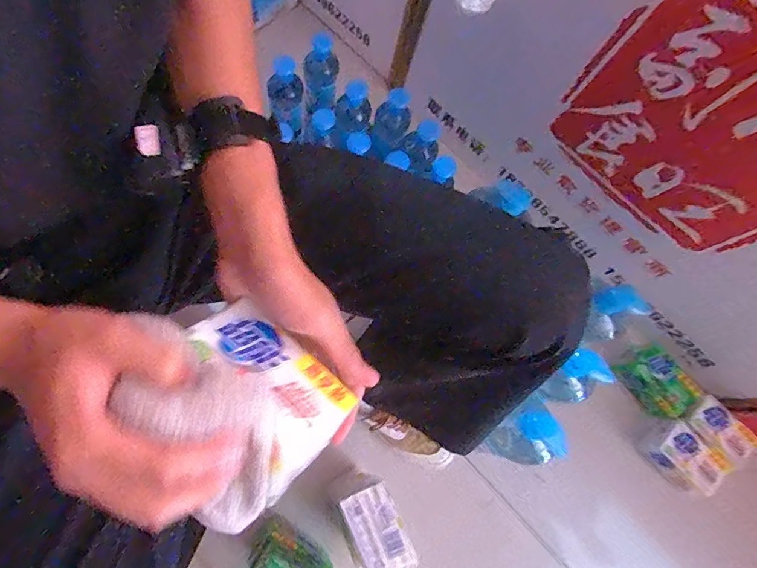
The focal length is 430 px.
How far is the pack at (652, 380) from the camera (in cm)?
77.2
